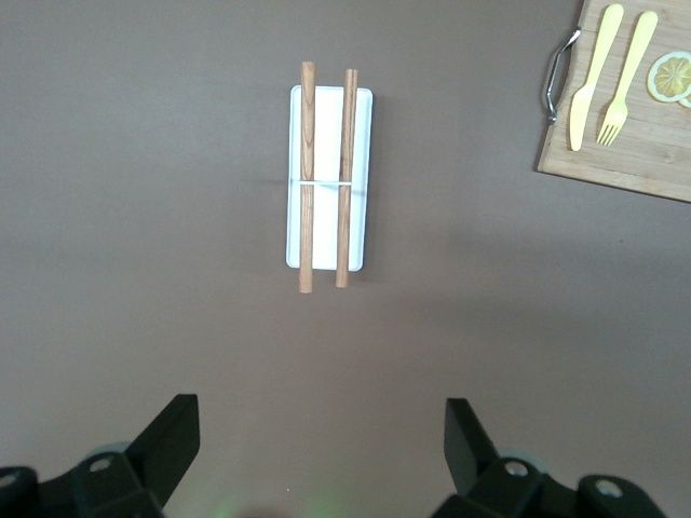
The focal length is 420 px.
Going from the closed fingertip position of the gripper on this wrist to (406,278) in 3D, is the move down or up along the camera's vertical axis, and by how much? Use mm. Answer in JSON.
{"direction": "up", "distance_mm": 40}

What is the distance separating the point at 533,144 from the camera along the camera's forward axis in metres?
0.56

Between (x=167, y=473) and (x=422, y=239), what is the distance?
19.49 inches

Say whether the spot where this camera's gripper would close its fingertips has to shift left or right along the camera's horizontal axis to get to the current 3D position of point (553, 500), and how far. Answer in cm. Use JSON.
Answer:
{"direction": "right", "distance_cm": 6.0}

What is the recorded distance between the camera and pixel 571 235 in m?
0.58

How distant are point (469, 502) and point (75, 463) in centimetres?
78.7

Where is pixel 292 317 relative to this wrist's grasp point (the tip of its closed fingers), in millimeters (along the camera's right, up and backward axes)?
(-73, -17, -447)

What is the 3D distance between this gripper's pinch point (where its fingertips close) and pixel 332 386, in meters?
0.48

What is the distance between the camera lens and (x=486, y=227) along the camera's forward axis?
582 millimetres

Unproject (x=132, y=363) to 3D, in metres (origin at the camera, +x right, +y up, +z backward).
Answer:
(-0.327, -0.150, -0.628)

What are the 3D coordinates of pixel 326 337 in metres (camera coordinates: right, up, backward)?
(-0.033, -0.108, -0.616)

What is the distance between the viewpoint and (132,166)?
569 mm

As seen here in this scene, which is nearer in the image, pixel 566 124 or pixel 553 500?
pixel 553 500

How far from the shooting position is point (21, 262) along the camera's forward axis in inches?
23.52

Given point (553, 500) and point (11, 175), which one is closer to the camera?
point (553, 500)

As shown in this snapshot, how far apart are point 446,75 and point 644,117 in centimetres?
26.0

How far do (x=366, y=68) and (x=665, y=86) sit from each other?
38.0 centimetres

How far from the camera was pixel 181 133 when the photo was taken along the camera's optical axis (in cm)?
56.0

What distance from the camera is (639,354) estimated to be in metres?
0.62

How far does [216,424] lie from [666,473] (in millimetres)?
711

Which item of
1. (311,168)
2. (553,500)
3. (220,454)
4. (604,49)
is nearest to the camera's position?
(553,500)

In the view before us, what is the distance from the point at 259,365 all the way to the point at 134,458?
0.53 meters

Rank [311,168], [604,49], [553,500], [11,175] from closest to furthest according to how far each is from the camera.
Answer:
1. [553,500]
2. [311,168]
3. [604,49]
4. [11,175]

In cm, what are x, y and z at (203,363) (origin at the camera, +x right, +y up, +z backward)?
(-21.9, -14.9, -62.7)

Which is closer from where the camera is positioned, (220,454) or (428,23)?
(428,23)

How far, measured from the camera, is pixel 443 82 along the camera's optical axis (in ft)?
1.78

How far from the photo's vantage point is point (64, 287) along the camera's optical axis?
60.5cm
